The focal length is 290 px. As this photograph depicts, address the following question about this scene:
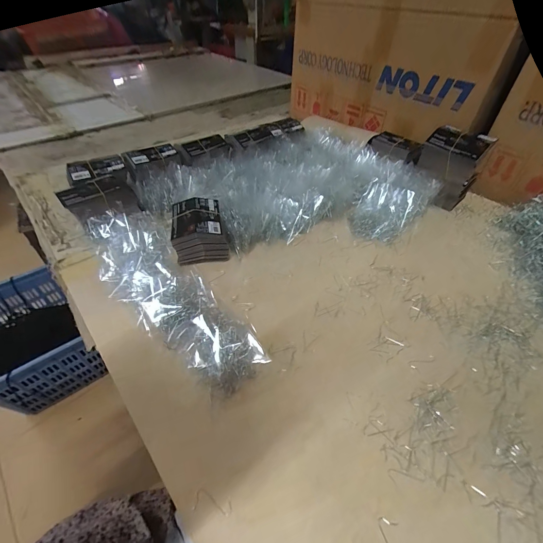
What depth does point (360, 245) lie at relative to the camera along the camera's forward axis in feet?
1.721

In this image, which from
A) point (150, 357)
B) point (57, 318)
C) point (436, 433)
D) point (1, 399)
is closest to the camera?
point (436, 433)

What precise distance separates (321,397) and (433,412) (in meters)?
0.122

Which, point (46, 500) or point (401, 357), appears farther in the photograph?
point (46, 500)

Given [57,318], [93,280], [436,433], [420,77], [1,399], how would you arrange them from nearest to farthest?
[436,433] < [93,280] < [420,77] < [1,399] < [57,318]

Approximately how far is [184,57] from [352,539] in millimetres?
1616

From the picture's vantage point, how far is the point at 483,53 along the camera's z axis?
0.539 m

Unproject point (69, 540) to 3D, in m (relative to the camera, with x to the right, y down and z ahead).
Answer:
(-0.251, 0.334, 0.364)

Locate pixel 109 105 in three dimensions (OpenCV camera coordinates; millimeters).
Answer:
(-573, -587, 1036)

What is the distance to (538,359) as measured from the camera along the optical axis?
370mm

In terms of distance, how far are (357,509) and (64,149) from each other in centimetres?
97.9

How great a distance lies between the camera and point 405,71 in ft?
2.135

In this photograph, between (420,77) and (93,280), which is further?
(420,77)

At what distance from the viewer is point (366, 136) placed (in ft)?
2.394

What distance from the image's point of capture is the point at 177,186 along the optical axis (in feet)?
1.879

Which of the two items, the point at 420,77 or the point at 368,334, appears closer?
the point at 368,334

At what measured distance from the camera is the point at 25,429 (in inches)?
36.22

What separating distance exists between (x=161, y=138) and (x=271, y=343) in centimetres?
75.4

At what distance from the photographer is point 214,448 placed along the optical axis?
11.52 inches

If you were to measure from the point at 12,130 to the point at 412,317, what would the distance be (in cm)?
113.4

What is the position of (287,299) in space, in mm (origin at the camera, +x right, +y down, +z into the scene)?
(24, 42, 428)

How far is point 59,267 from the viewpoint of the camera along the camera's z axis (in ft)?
1.540

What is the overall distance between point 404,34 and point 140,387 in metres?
0.804
